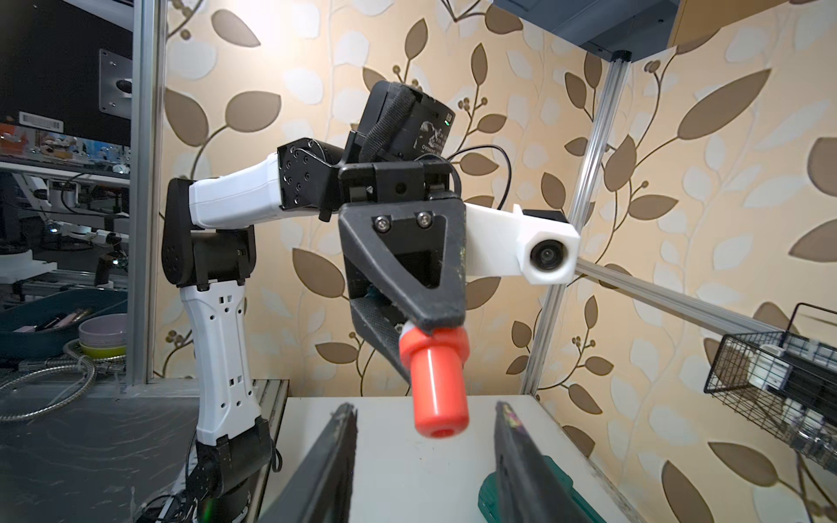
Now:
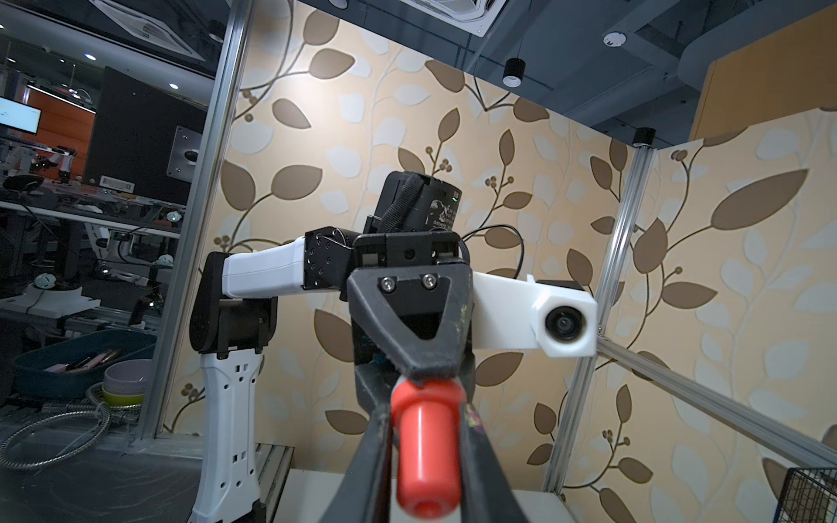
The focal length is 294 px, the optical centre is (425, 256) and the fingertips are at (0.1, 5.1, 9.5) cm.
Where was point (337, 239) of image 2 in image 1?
[315, 152]
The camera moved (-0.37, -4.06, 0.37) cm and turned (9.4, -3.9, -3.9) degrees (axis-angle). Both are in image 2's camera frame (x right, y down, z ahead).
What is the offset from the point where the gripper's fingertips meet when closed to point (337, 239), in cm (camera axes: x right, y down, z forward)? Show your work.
Match in image 1: (315, 152)
Lens distortion: small, but non-square pixels can throw off triangulation
Estimated depth: about 26.9 cm
Right of the camera = (x - centre x) * depth / focal length = (337 - 425) * 26.9 / 294 = -8.1 cm
Down from the camera = (y - centre y) * depth / focal length = (239 - 256) * 26.9 / 294 = -1.6 cm
From the fingertips = (right, down, depth) - fingertips = (-8.1, -1.6, 26.9) - (0.1, 5.1, 9.5) = (-8.2, -6.7, 17.4) cm
Between the fingers? no
